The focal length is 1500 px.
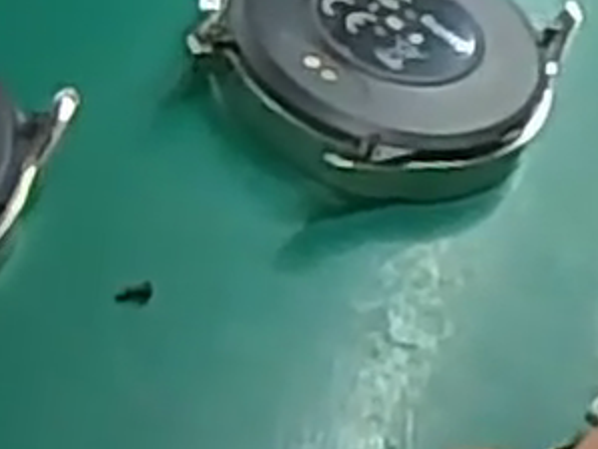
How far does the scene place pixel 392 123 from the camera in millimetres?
191

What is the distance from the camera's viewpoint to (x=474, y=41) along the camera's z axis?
20.5 centimetres

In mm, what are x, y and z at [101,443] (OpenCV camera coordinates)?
(-21, 24, 160)

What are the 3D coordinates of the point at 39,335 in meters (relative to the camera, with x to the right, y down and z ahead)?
(-0.029, 0.012, 0.166)

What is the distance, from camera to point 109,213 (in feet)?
0.590

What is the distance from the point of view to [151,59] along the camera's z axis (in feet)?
0.656

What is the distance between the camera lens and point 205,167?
0.620 feet

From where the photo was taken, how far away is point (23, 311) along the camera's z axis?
6.59 inches

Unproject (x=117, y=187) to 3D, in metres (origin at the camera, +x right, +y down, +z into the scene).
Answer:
(-0.022, -0.005, 0.182)

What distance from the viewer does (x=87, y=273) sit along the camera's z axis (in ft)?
0.570

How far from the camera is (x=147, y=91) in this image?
0.194 m

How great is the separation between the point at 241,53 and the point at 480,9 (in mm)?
37

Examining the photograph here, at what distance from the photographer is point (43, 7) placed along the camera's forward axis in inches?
7.96
